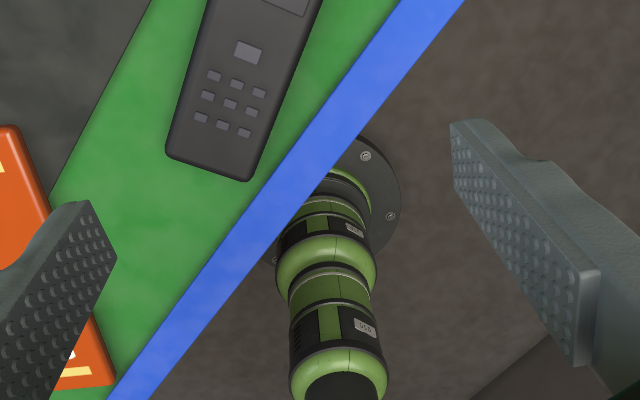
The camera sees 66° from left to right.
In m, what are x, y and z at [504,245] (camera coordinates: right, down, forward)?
(0.041, 0.010, 0.110)

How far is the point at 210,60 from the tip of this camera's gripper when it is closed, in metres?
0.216

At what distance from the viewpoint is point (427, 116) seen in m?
1.180

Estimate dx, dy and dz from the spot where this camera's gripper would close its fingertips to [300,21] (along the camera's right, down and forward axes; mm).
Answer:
(0, -115, 178)

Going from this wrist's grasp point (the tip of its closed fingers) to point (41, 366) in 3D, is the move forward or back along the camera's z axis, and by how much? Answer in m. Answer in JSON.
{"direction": "back", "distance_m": 0.040}

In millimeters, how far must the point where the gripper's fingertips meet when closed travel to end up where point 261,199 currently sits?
253

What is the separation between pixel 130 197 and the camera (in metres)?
0.397

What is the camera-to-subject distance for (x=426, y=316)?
1.502 metres

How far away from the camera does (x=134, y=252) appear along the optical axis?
424 millimetres

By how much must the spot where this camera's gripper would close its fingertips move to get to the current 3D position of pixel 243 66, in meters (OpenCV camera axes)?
(-0.039, -0.089, 0.190)

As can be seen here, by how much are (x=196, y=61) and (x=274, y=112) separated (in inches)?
2.48

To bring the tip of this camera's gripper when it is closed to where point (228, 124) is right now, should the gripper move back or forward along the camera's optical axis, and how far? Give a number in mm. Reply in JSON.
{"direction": "forward", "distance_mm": 206}

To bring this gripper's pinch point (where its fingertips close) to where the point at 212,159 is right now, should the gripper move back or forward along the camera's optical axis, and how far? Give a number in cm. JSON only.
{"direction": "forward", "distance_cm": 22.2}

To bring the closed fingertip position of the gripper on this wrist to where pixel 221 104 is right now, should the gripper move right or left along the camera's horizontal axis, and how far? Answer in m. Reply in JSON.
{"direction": "left", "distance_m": 0.056}

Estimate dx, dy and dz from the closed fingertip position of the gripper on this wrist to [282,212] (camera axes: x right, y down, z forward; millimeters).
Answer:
(-18, 12, 258)

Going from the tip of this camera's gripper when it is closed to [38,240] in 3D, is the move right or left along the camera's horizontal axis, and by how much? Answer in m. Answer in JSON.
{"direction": "left", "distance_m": 0.058}

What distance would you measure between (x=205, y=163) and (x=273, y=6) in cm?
12.3

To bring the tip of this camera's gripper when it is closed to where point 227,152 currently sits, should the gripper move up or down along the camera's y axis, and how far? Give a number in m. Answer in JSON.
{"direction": "up", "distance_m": 0.033}

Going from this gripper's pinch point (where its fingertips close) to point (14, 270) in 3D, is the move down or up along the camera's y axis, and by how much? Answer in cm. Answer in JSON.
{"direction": "down", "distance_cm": 1.8}

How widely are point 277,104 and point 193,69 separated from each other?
6.2 centimetres
